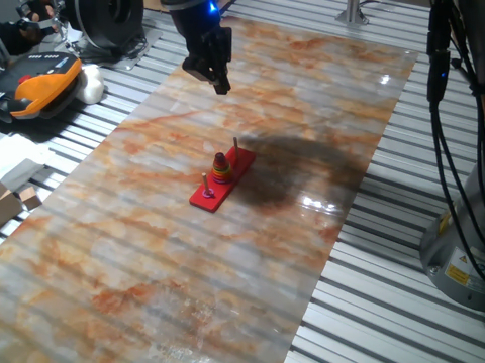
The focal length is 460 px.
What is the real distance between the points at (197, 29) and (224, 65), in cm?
10.0
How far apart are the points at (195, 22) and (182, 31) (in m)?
0.03
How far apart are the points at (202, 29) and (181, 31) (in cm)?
3.7
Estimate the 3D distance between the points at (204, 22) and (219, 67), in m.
0.11
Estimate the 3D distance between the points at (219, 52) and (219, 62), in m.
0.03
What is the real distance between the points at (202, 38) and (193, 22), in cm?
3.8
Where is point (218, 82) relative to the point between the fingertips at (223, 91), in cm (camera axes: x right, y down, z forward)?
-0.5, -1.0, -3.0
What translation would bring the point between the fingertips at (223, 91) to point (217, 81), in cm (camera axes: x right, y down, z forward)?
-0.6, -1.1, -3.3
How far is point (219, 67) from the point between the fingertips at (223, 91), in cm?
4.6
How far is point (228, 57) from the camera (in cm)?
82.3
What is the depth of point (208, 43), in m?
0.76
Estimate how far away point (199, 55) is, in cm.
76.0
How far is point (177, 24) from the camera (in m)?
0.73
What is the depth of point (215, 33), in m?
0.78
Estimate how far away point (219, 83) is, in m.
0.82
